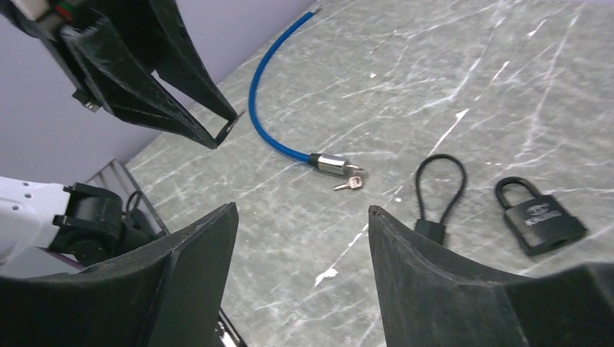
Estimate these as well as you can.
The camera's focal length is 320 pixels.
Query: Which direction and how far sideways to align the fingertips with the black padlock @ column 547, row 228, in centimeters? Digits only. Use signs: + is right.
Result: 23.8
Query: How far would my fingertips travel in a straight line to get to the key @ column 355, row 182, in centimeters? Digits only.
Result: 30.0
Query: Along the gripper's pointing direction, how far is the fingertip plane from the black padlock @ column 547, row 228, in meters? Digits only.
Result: 0.076
